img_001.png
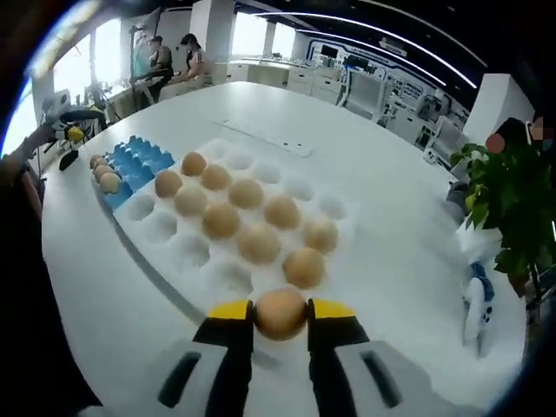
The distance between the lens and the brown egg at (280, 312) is ten centimetres.
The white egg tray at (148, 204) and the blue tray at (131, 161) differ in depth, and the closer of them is the white egg tray.
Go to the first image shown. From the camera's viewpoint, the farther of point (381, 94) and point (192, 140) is point (381, 94).
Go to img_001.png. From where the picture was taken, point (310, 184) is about twenty-seven centimetres away.
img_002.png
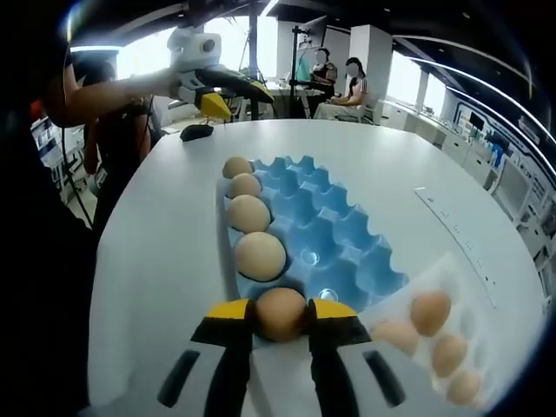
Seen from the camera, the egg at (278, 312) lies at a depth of ten centimetres.
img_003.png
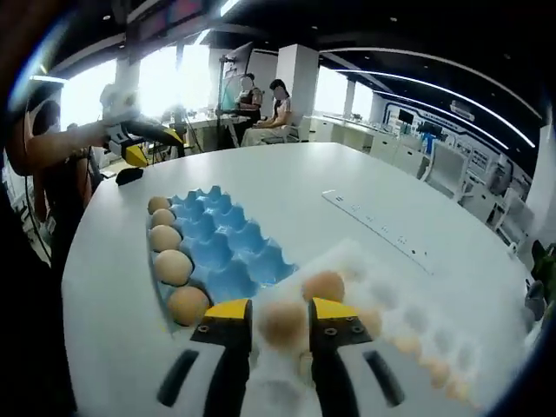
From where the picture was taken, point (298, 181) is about forty-six centimetres away.
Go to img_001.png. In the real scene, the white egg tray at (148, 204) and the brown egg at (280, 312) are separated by twenty-two centimetres, point to point.
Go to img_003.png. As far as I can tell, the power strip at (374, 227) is thirty-two centimetres from the camera.
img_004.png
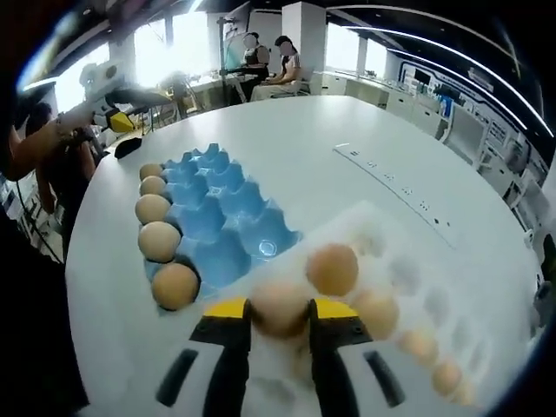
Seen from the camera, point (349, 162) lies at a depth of thirty-one centimetres.
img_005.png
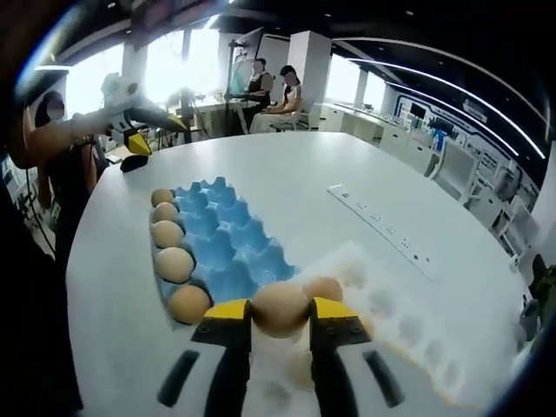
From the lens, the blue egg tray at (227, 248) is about twenty-one centimetres away.
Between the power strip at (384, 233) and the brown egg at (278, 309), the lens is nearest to the brown egg.
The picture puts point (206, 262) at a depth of nineteen centimetres.
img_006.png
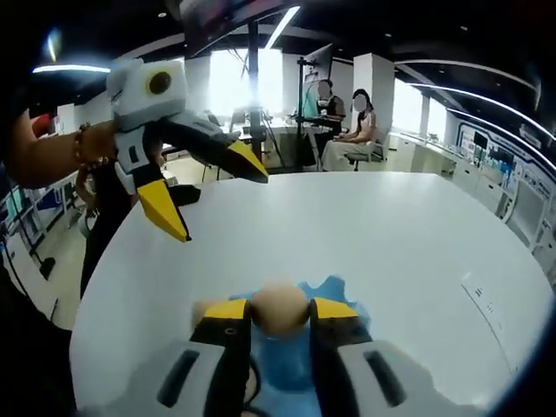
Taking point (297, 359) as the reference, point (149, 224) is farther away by nineteen centimetres.
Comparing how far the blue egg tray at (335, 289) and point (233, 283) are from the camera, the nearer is the blue egg tray at (335, 289).
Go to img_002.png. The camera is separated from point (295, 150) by thirty-eight centimetres.
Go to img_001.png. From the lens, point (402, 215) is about thirty-one centimetres away.
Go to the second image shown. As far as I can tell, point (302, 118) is one hundred ninety-six centimetres from the camera.
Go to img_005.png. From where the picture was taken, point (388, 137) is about two hundred eight centimetres away.
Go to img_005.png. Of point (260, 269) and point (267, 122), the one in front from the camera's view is point (260, 269).
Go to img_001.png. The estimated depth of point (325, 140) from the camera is forty-five centimetres.
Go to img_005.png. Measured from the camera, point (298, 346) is thirteen centimetres away.
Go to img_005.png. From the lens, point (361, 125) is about two hundred ninety-four centimetres away.
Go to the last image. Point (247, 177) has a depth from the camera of sixteen centimetres.
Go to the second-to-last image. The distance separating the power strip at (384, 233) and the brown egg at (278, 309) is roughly twenty-nine centimetres.
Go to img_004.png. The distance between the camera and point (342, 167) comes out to twenty-nine centimetres.
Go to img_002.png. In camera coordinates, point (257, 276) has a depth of thirteen centimetres.
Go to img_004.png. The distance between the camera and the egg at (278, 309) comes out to eleven centimetres.
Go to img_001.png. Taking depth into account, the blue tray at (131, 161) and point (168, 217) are twenty centimetres apart.
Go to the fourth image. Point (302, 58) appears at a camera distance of one hundred forty-eight centimetres.
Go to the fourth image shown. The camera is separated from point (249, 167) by twenty-nine centimetres.
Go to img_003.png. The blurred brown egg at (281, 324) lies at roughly thirteen centimetres from the camera.
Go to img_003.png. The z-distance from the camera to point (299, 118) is two hundred nine centimetres.
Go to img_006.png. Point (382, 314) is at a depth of fifteen centimetres.
